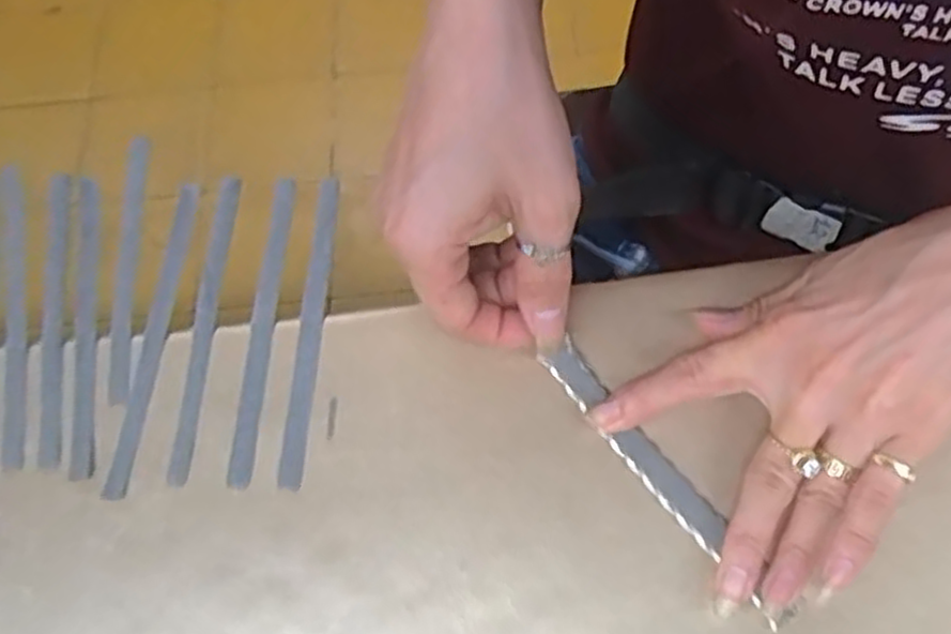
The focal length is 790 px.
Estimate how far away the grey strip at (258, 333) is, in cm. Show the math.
Edge pixels: (286, 180), (237, 489)
Real span: about 12.8 cm
Span in pixels = sqrt((286 - 237)^2 + (489 - 180)^2) = 313 px
Depth = focal length * real span / span in pixels = 790 * 12.8 / 313 = 32.3 cm
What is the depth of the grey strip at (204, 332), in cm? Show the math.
Edge pixels: (231, 178), (174, 487)
Real span: about 12.8 cm
Span in pixels = sqrt((231 - 174)^2 + (487 - 178)^2) = 314 px
Depth = focal length * real span / span in pixels = 790 * 12.8 / 314 = 32.2 cm
